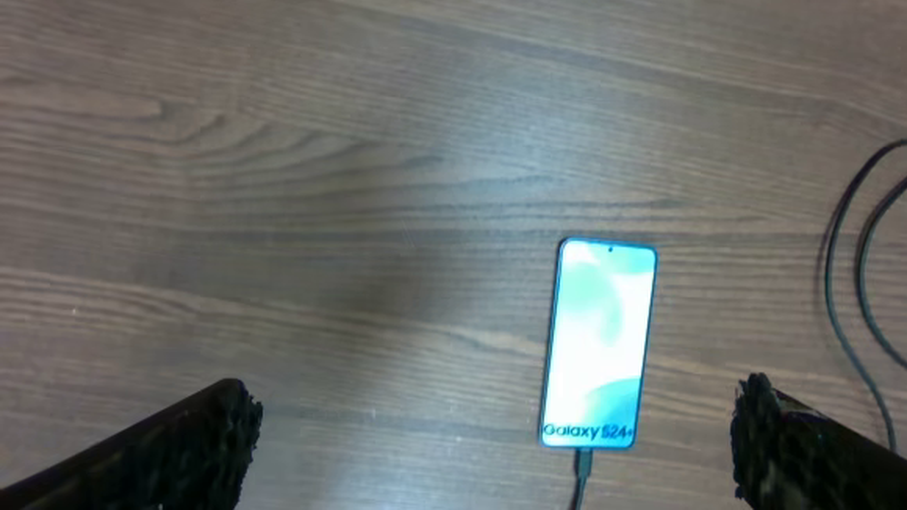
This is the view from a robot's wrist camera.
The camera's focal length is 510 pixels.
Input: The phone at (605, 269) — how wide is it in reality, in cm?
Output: 7.5 centimeters
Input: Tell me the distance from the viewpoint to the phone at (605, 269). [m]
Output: 0.377 meters
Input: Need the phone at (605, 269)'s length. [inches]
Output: 6.2 inches
